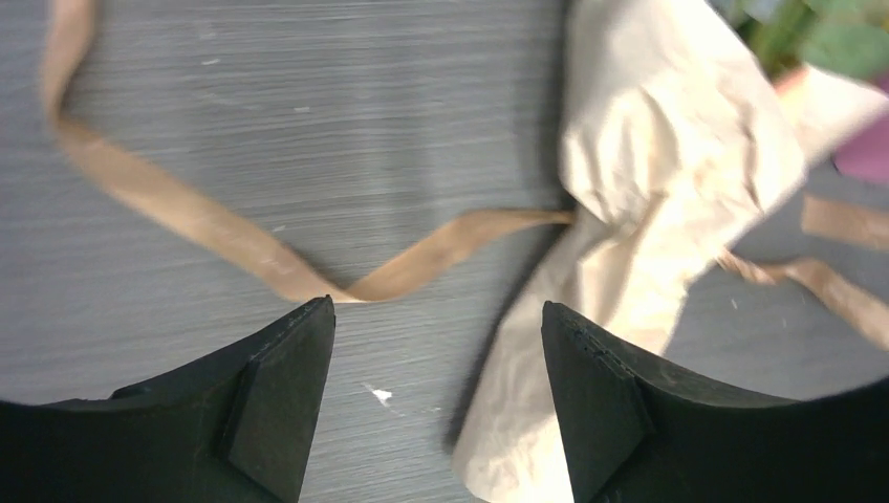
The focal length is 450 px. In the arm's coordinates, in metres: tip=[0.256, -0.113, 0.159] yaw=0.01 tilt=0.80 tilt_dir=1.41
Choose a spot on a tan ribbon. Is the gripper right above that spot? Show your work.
Tan ribbon: pixel (131, 178)
Where the gripper would land: (399, 261)
Error right in the image ≈ -0.154 m
Error up in the image ≈ 0.051 m
Image right, in the arm's axes = (cos(yaw), sin(yaw)) = (cos(0.01), sin(0.01)) = (1.000, 0.010)
Image up, in the arm's axes = (-sin(yaw), cos(yaw)) = (-0.010, 1.000)
Move = error right · image right + error up · image up = -0.154 · (1.000, 0.010) + 0.051 · (-0.010, 1.000) = (-0.155, 0.049) m
New position = tip + move = (0.256, -0.113) + (-0.155, 0.049) = (0.101, -0.064) m
Length of the move = √((-0.155)² + 0.049²) = 0.163 m
Lined up (within 0.02 m)? 0.163 ≥ 0.02, so no
